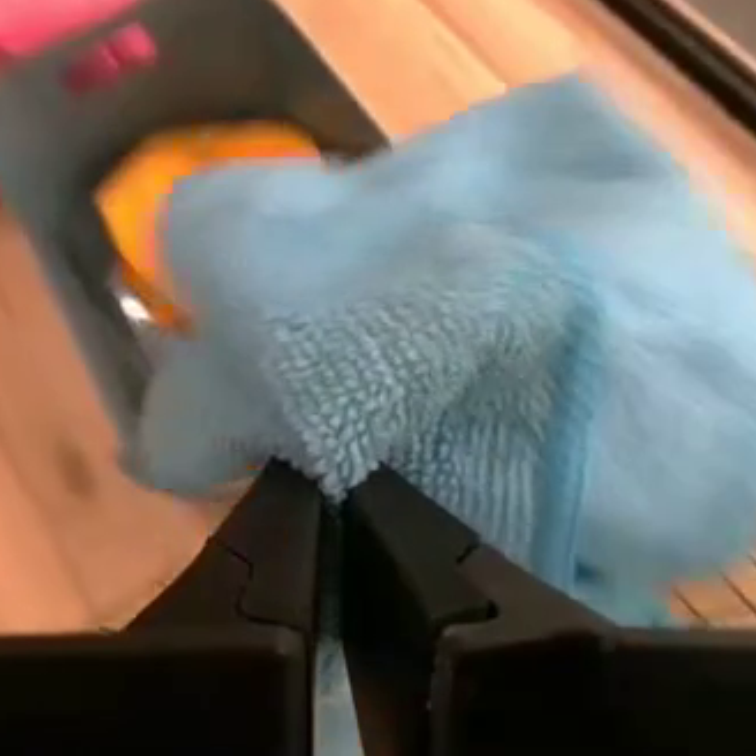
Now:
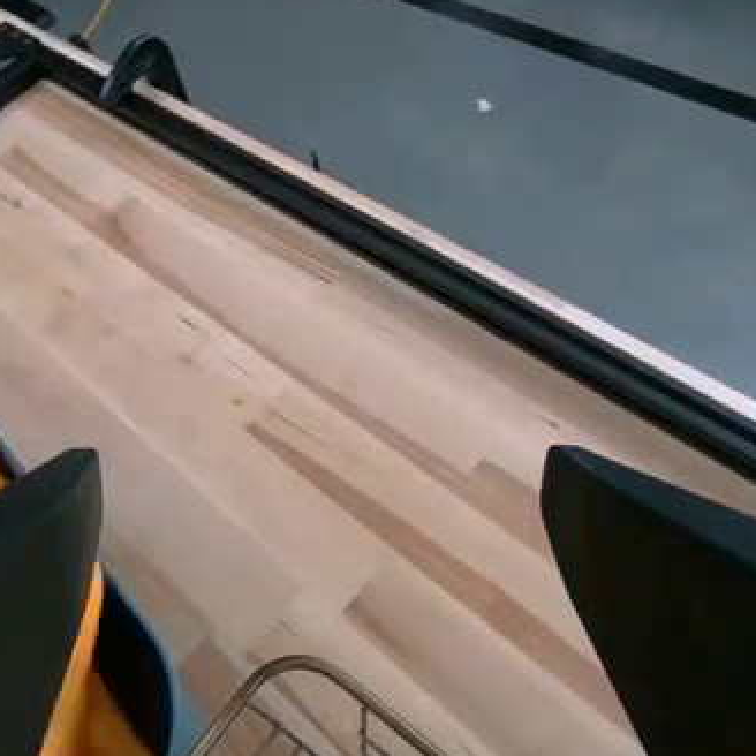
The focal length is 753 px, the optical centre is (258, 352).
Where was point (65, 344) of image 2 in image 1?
[321, 37]
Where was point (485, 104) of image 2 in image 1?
out of view
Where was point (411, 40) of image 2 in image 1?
out of view
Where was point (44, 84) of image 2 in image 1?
out of view
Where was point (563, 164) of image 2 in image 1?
[748, 17]
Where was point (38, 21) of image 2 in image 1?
out of view
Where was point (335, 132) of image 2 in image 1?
out of view
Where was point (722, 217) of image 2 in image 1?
out of view
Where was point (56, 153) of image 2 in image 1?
out of view
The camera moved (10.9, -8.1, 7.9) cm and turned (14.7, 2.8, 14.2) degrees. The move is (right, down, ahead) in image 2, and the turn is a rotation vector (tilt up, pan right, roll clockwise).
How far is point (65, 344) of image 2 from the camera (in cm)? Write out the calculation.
Match in image 1: (321, 37)
Lens distortion: small
With the camera's turn undone = (321, 37) rotated by (-14.7, -2.8, -14.2) degrees = (230, 244)
Disparity in x = 230 − 65 = 165 px
Pixels from centre = 230 − 258 = -28 px
Depth = (focal length × move right − pixels from centre × move ahead) ÷ disparity = (753 × 10.9 − (-28) × 7.9) ÷ 165 = (8207.7 − (-221.2)) ÷ 165 = 8428.9 ÷ 165 = 51.1 cm
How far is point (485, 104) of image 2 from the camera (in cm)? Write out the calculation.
Match in image 1: out of view, so can't triangulate
Depth ≈ 183.1 cm
